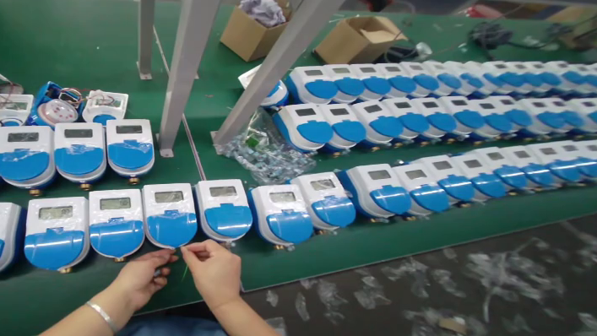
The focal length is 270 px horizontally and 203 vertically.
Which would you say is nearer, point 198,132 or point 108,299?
point 108,299

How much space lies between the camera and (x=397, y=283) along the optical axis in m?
1.639

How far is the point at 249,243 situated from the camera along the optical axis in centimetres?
60.0

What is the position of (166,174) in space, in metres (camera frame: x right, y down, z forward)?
(-0.286, 0.019, 0.563)

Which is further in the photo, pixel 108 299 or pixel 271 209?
pixel 271 209

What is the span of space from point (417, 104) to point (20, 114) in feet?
3.339

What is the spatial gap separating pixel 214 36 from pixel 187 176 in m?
0.654

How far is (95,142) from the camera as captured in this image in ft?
1.346

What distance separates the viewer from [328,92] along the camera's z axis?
0.804 m

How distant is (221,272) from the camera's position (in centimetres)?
36.6

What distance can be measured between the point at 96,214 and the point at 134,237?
81 millimetres

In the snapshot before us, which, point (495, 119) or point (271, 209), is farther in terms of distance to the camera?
point (495, 119)

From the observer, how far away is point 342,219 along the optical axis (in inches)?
23.60

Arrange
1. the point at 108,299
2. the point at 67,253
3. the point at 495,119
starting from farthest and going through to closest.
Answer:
the point at 495,119
the point at 67,253
the point at 108,299

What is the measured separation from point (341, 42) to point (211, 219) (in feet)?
2.790

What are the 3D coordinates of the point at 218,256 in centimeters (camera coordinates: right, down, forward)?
(-10.9, 17.0, 37.8)

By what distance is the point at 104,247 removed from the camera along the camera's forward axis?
34.5cm

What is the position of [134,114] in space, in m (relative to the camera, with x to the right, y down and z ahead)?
(-0.392, -0.184, 0.589)

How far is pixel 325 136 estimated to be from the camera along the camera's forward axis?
708mm

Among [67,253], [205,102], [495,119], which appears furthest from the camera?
[495,119]

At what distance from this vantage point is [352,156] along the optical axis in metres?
0.890

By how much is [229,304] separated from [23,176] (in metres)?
0.425

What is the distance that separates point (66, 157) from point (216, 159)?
0.340m
